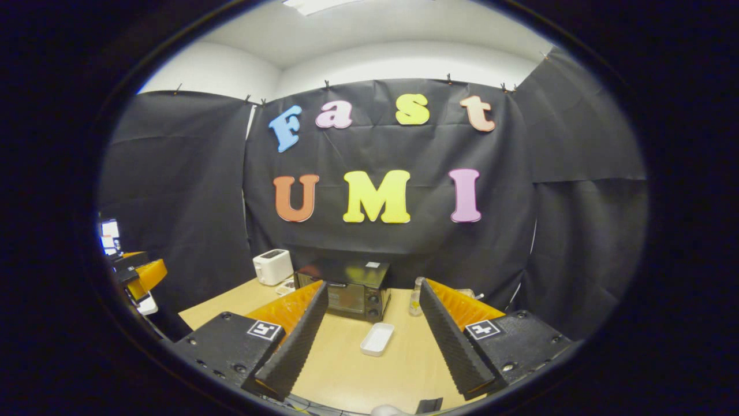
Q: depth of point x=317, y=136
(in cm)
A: The depth is 99.8 cm.
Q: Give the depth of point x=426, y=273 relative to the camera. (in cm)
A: Depth: 89.9 cm.
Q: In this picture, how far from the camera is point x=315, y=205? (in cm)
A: Roughly 101.7 cm.
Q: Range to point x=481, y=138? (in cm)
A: Point x=481, y=138 sits about 82.1 cm away.
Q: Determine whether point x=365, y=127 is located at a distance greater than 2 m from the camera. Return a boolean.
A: false
